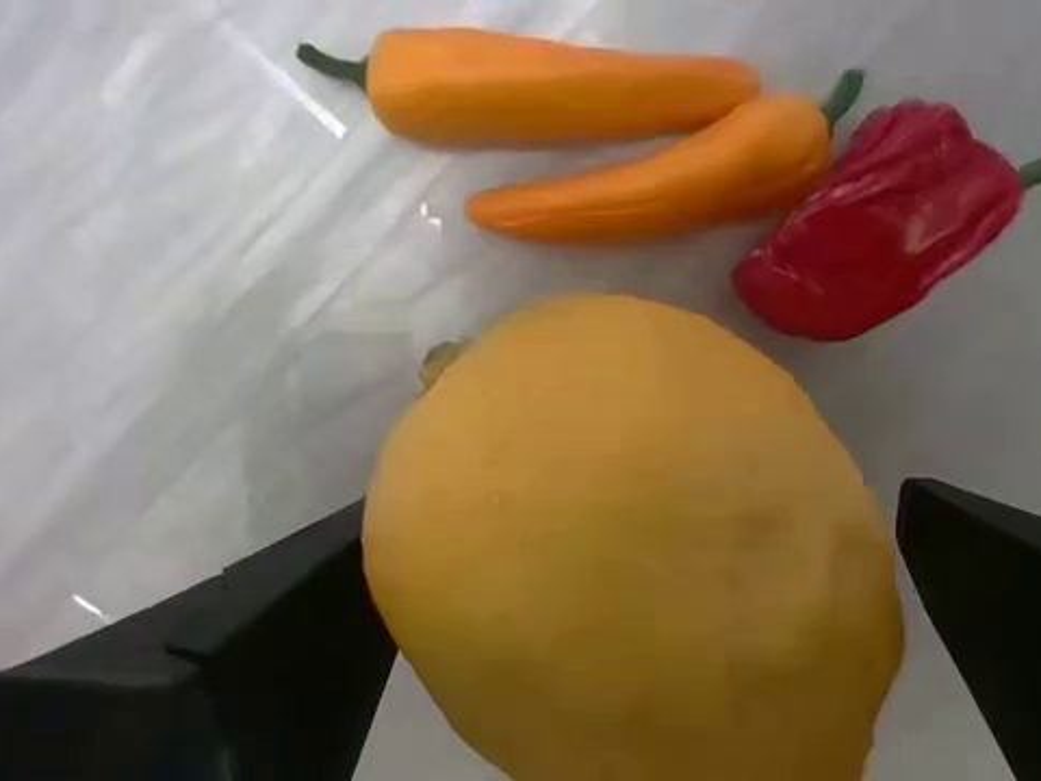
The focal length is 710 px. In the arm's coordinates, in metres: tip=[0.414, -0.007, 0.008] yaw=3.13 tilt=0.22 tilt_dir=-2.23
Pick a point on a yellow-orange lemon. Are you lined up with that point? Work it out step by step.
Yellow-orange lemon: at (627, 541)
Spot straight below the gripper: (656, 520)
Gap right in the picture ≈ -0.011 m
Gap up in the picture ≈ 0.012 m (as if seen from straight overhead; perspective puts the point's pixel below the landing spot)
Picture right, in the arm's axes = (cos(yaw), sin(yaw)) = (cos(3.13), sin(3.13)) = (-1.000, 0.012)
Picture up, in the arm's axes = (-sin(yaw), cos(yaw)) = (-0.012, -1.000)
Move = gap right × picture right + gap up × picture up = -0.011 × (-1.000, 0.012) + 0.012 × (-0.012, -1.000) = (0.011, -0.012) m
New position = tip + move = (0.414, -0.007) + (0.011, -0.012) = (0.425, -0.019) m
Length of the move = √(0.011² + (-0.012)²) = 0.016 m
Lined up (within 0.02 m)? 0.016 < 0.02, so yes
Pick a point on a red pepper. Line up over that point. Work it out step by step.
Red pepper: at (879, 218)
Spot straight below the gripper: (656, 520)
Gap right in the picture ≈ 0.025 m
Gap up in the picture ≈ 0.044 m
Picture right, in the arm's axes = (cos(yaw), sin(yaw)) = (cos(3.13), sin(3.13)) = (-1.000, 0.012)
Picture up, in the arm's axes = (-sin(yaw), cos(yaw)) = (-0.012, -1.000)
Move = gap right × picture right + gap up × picture up = 0.025 × (-1.000, 0.012) + 0.044 × (-0.012, -1.000) = (-0.026, -0.044) m
New position = tip + move = (0.414, -0.007) + (-0.026, -0.044) = (0.388, -0.051) m
Length of the move = √((-0.026)² + (-0.044)²) = 0.051 m
Lined up before moving (within 0.02 m)? 0.051 ≥ 0.02, so no
